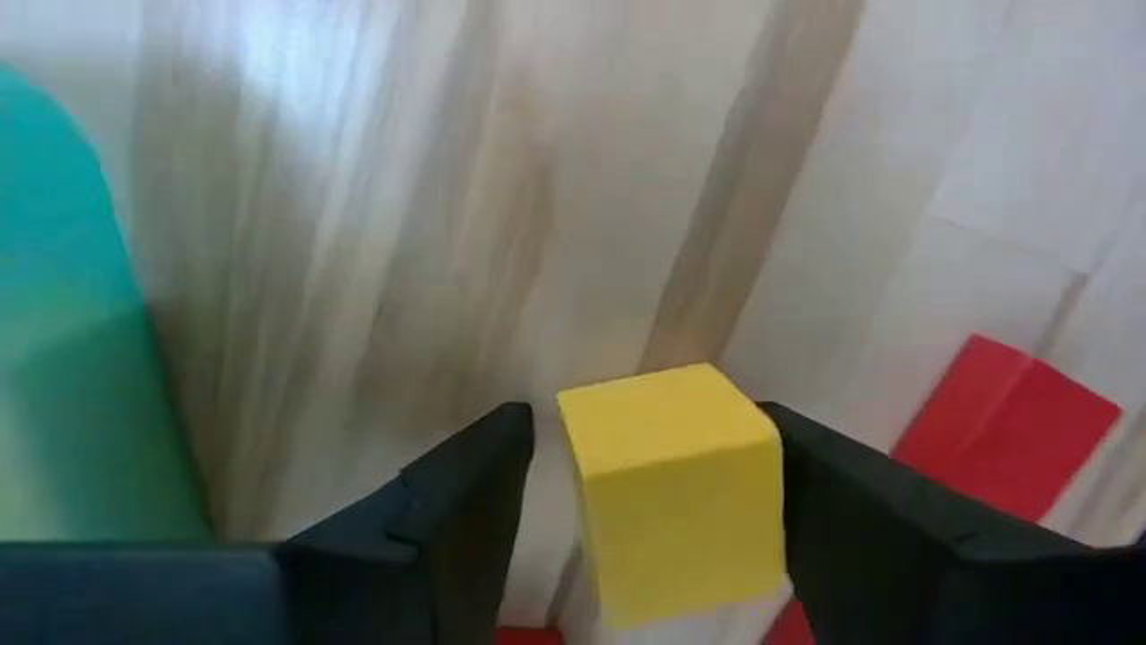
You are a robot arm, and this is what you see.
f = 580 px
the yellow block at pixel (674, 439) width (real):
1.1 inches
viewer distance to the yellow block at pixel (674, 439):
3.2 inches
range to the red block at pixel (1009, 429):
4.5 inches
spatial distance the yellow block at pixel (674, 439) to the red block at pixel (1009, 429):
3.1 inches
